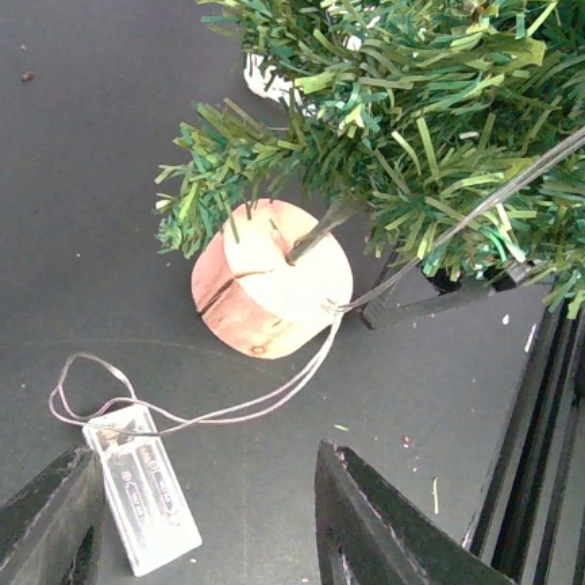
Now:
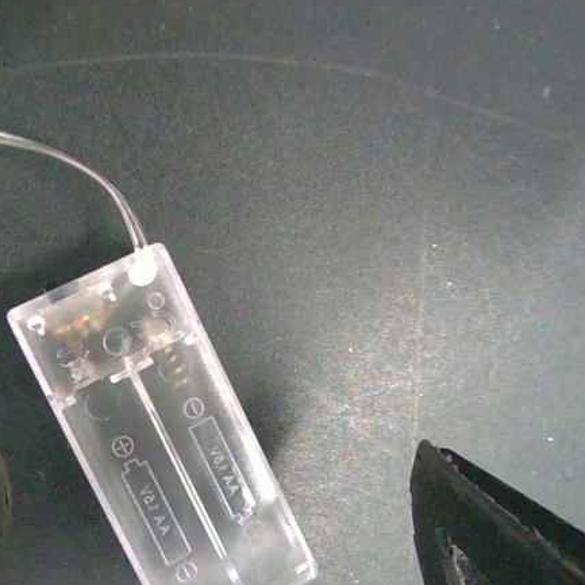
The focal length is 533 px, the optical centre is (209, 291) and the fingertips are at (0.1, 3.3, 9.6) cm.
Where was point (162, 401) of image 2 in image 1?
[142, 461]
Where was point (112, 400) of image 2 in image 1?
[124, 458]
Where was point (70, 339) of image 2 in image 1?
[109, 434]
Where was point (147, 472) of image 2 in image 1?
[135, 487]
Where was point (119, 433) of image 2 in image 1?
[126, 470]
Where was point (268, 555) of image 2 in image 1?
[182, 530]
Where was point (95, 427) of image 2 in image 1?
[117, 467]
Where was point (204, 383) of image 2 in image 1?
[159, 455]
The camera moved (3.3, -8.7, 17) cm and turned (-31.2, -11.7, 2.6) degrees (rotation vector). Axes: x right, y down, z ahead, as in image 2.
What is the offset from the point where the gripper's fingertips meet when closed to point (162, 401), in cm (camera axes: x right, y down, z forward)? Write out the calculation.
Same point in image 1: (142, 461)
Lens distortion: small
With the camera's turn undone = (142, 461) rotated by (31.2, 11.7, -2.6) degrees = (255, 162)
Shift in y = 162 - 401 = -239 px
Pixels from centre = 162 - 291 = -129 px
Depth = (focal length × move down - pixels from centre × move ahead) / shift = (533 × (-8.7) - (-129) × 17) / (-239) = (-4637.1 - (-2193)) / (-239) = -2444.1 / (-239) = 10.2 cm
Right of the camera = (x - centre x) × depth / focal length = (162 - 209) × 10.2 / 533 = -0.9 cm
Down from the camera = (y - centre y) × depth / focal length = (401 - 291) × 10.2 / 533 = 2.1 cm
Offset = (right, down, depth) - fingertips = (-0.9, 2.1, 10.2) - (0.1, 3.3, 9.6) = (-1.0, -1.2, 0.6) cm
Between the fingers? maybe
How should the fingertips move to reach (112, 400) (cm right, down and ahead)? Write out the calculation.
Same point in image 1: (124, 458)
Lens distortion: small
With the camera's turn undone = (124, 458) rotated by (31.2, 11.7, -2.6) degrees = (238, 160)
Shift in y = 160 - 400 = -240 px
Pixels from centre = 160 - 291 = -131 px
Depth = (focal length × move down - pixels from centre × move ahead) / shift = (533 × (-8.7) - (-131) × 17) / (-240) = (-4637.1 - (-2227)) / (-240) = -2410.1 / (-240) = 10.0 cm
Right of the camera = (x - centre x) × depth / focal length = (112 - 209) × 10.0 / 533 = -1.8 cm
Down from the camera = (y - centre y) × depth / focal length = (400 - 291) × 10.0 / 533 = 2.0 cm
Offset = (right, down, depth) - fingertips = (-1.8, 2.0, 10.0) - (0.1, 3.3, 9.6) = (-1.9, -1.3, 0.4) cm
Between the fingers? maybe
